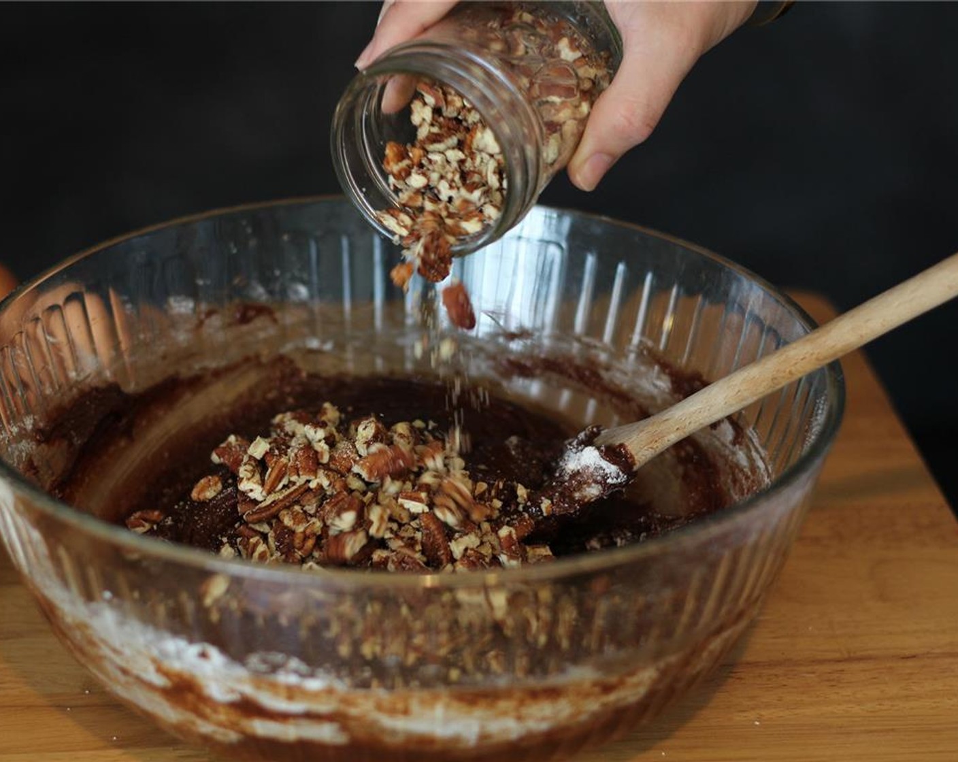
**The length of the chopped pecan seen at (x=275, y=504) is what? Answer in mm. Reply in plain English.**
Around 21 millimeters, longest side.

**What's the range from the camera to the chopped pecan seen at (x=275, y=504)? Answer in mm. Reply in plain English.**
I'd say 479 millimeters.

